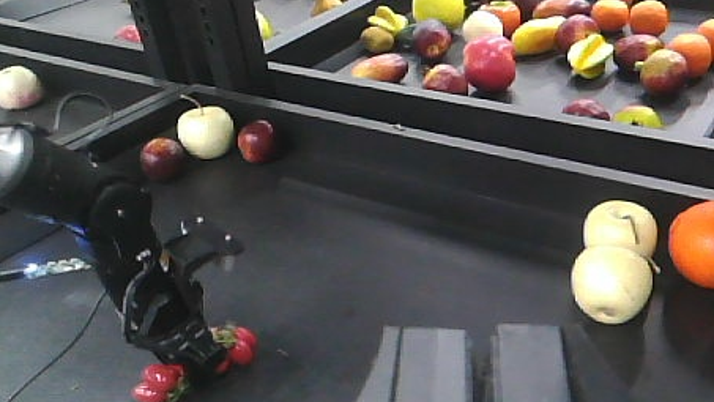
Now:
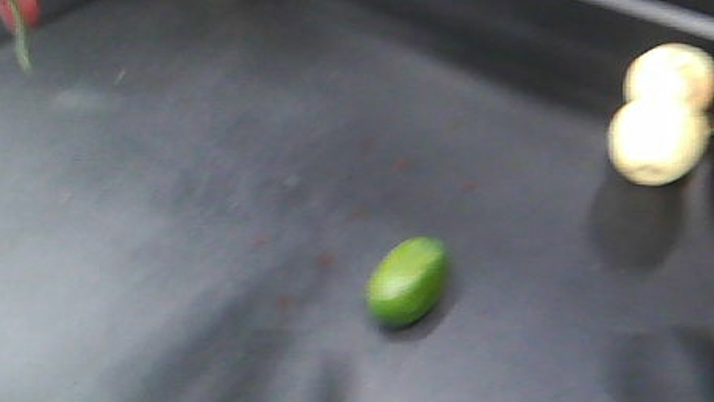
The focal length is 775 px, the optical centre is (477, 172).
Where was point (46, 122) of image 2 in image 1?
[57, 320]
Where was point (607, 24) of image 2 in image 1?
[560, 187]
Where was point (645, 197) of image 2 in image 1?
[608, 335]
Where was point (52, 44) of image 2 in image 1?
[64, 251]
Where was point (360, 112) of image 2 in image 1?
[343, 284]
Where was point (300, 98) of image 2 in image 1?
[289, 277]
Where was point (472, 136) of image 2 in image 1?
[446, 296]
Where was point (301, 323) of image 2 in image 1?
out of view
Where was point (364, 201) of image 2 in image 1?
[350, 363]
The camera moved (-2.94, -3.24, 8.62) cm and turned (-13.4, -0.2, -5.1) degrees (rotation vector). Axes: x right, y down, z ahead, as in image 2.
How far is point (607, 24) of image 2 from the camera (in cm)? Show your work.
Match in image 1: (560, 187)
Lens distortion: small
Corrected for the turn = (560, 187) rotated by (13.4, 0.2, 5.1) degrees = (571, 11)
Shift in x = 571 - 607 = -36 px
Pixels from centre = 571 - 477 = 94 px
Depth = (focal length × move right - pixels from centre × move ahead) / shift = (775 × (-2.94) - 94 × 8.62) / (-36) = (-2278.5 - 810.28) / (-36) = -3088.78 / (-36) = 85.8 cm
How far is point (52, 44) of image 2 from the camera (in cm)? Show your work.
Match in image 1: (64, 251)
Lens distortion: small
Corrected for the turn = (64, 251) rotated by (13.4, 0.2, 5.1) degrees = (66, 32)
Shift in x = 66 - 52 = 14 px
Pixels from centre = 66 - 477 = -411 px
Depth = (focal length × move right - pixels from centre × move ahead) / shift = (775 × (-2.94) - (-411) × 8.62) / 14 = (-2278.5 - (-3542.82)) / 14 = 1264.32 / 14 = 90.3 cm
